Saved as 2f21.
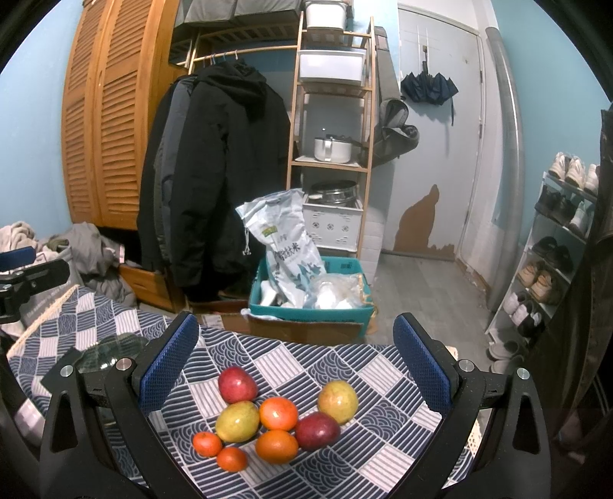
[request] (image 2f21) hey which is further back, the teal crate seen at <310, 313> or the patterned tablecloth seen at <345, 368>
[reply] the teal crate
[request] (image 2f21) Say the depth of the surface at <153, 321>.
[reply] 0.486 m
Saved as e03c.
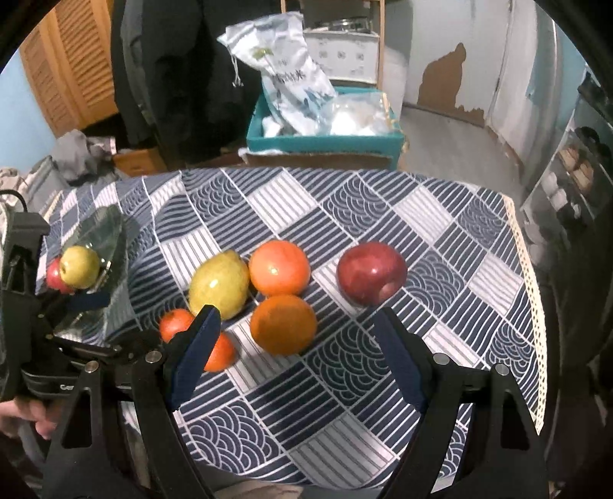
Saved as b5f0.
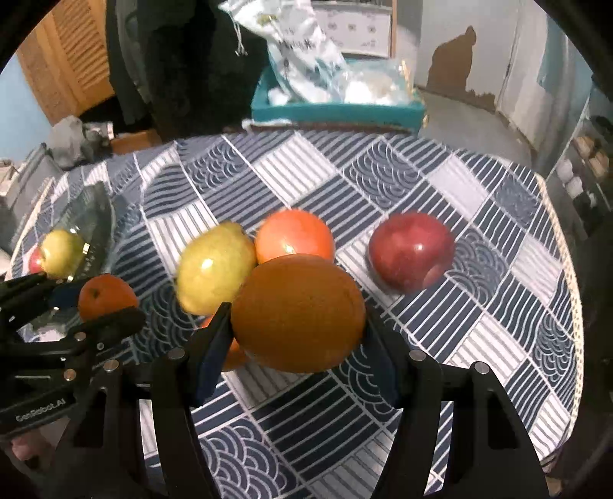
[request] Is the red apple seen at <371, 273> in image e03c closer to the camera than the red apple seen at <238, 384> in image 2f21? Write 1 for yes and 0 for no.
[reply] 1
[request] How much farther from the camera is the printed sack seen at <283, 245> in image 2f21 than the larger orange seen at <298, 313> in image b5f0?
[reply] 0.612 m
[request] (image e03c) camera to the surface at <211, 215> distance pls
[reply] 0.329 m
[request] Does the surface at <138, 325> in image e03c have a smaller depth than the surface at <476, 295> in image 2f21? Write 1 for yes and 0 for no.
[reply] 1
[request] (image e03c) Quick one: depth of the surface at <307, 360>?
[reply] 0.226 m
